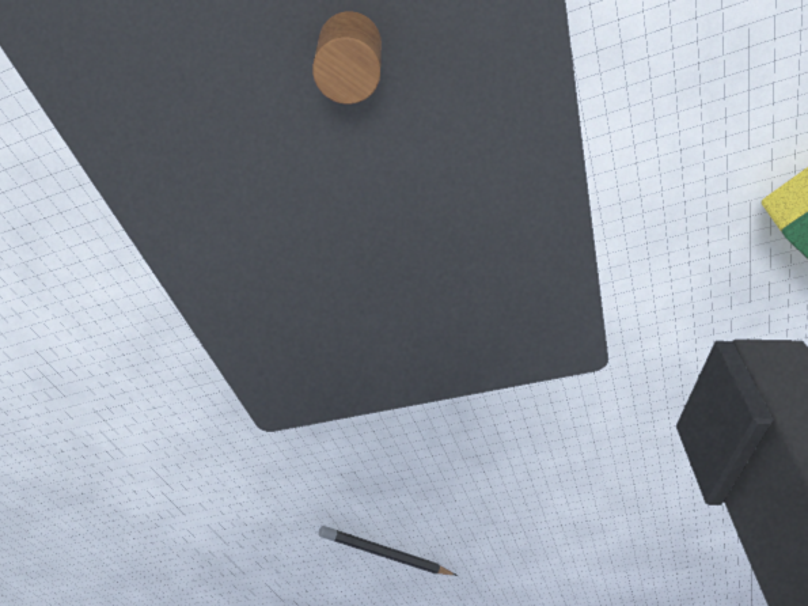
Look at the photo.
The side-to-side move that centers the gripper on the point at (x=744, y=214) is 8 in right.
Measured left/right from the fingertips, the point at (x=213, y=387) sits 4 in left.
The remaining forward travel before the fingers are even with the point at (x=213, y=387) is 10 in.
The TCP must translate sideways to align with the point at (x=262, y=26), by 2 in left.
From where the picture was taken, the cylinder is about 12 in away.
